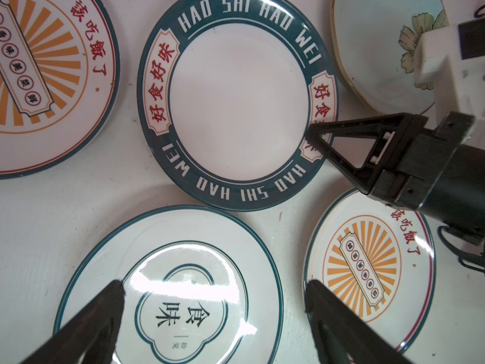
Input: teleop check: sideways distance from claw to the Chinese-character plate seen at column 182, row 308? (Unit: centimetres)
Output: left: 3.0
Input: teleop check: sideways distance from claw to the lettered-rim plate seen at column 237, row 101? (Unit: centimetres)
Output: right: 2.5
Input: how much further forward from the jaw tips to the Chinese-character plate seen at column 182, row 308
(Unit: centimetres) Leave out the unit.
Output: 6.1
